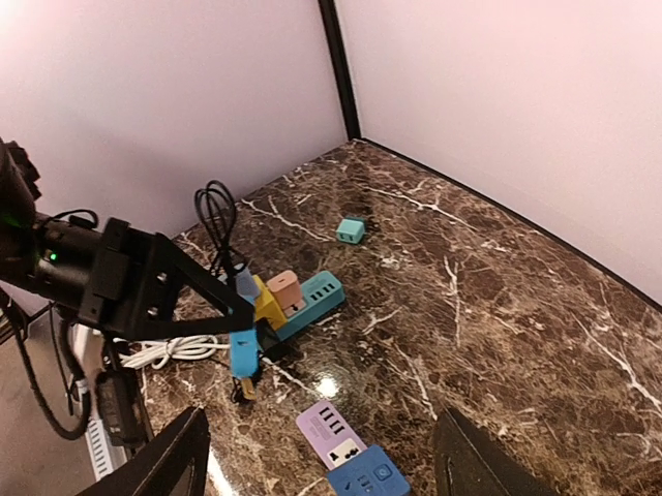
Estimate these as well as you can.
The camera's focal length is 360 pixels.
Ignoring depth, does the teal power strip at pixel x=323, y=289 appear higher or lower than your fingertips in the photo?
higher
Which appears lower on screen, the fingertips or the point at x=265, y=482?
the point at x=265, y=482
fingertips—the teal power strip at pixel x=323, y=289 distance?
~435 millimeters
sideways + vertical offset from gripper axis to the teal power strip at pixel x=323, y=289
1 millimeter to the right; 195 millimeters down
